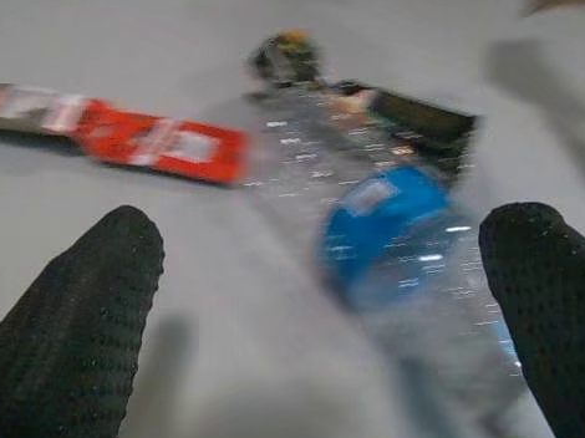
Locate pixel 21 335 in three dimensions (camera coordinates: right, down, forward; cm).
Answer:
(-3.3, 1.4, 6.3)

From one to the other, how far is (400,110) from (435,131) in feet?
0.09

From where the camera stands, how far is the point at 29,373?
0.192 feet

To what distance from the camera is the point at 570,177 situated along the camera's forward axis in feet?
0.94

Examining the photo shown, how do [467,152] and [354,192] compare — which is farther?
[467,152]

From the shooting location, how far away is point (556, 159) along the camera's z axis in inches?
11.81

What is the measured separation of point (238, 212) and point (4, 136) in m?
0.13

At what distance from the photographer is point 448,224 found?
180 millimetres

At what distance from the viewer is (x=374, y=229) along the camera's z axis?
0.587 ft

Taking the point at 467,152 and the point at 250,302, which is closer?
the point at 250,302

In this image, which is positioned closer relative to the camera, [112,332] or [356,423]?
[112,332]

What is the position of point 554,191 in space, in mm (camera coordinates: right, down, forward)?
(140, -15, 274)

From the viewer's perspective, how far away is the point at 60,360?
61mm

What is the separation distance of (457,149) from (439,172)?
2.1cm

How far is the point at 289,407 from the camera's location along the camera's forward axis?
0.17m

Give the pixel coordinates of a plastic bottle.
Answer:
(403, 273)

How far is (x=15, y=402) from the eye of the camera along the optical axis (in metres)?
0.06

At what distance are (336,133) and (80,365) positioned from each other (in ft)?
0.63
